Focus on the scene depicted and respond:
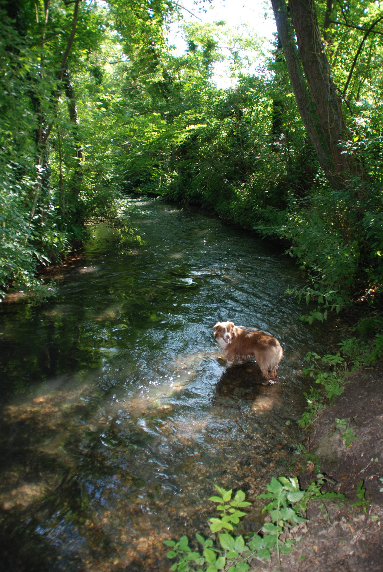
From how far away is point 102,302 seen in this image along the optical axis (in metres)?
8.67

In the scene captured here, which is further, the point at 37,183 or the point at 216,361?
the point at 37,183

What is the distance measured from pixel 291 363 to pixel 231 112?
14958mm

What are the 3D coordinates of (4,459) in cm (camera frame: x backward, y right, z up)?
(-411, -221, -205)

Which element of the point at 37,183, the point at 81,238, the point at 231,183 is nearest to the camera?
the point at 37,183

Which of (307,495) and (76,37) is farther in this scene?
(76,37)

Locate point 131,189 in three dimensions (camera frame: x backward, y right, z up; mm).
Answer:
(-24531, -4209, 6775)

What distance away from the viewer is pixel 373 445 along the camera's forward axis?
3570 millimetres

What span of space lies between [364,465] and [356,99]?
10567 millimetres

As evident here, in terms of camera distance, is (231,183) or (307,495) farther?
(231,183)

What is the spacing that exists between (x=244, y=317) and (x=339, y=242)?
2585mm

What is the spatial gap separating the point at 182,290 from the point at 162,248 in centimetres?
432

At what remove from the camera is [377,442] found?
3570mm

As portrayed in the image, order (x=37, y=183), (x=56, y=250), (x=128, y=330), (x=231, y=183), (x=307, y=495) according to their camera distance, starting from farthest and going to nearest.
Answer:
(x=231, y=183)
(x=56, y=250)
(x=37, y=183)
(x=128, y=330)
(x=307, y=495)

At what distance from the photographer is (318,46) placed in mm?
7898

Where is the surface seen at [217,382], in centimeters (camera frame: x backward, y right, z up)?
(-566, 43, -157)

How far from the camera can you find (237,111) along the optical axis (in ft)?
55.9

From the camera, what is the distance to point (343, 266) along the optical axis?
6.10 metres

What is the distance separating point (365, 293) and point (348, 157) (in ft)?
9.32

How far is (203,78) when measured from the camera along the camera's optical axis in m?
22.6

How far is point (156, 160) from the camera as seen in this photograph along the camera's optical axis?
17.1m

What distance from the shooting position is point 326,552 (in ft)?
9.15

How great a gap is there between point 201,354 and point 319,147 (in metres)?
5.71
